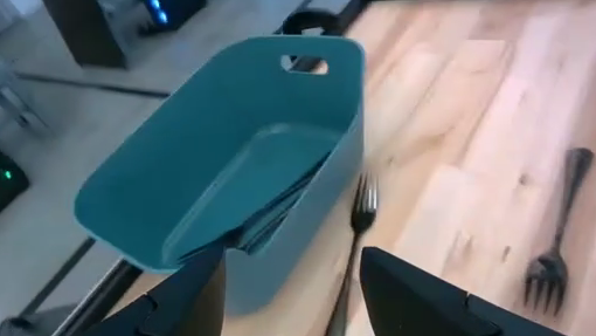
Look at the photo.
Operator: Looking at a transparency of this image from the side where it reads correctly, is the dark fork seen at x=547, y=275 to the left or right?
[1] left
[2] right
Robot: 2
Operator: Once the picture is given a quarter turn to the left, is the dark fork seen at x=547, y=275 positioned lower or higher than the dark utensil seen at x=367, y=196?
[1] lower
[2] higher
Robot: 2
